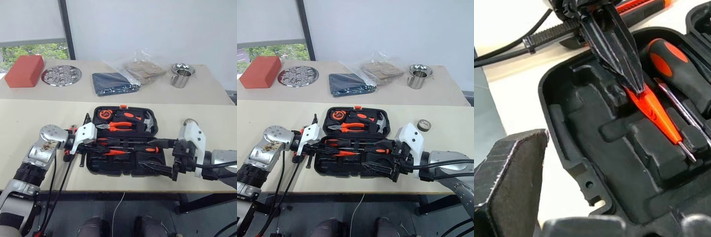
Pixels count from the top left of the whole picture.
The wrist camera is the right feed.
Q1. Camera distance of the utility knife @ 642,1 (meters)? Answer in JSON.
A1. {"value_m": 0.35}

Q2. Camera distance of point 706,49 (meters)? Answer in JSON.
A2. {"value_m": 0.26}

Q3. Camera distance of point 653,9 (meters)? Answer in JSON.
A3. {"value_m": 0.34}

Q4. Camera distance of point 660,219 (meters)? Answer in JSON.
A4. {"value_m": 0.19}

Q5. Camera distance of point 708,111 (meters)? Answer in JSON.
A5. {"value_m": 0.22}

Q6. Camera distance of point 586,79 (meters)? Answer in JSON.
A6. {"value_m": 0.28}

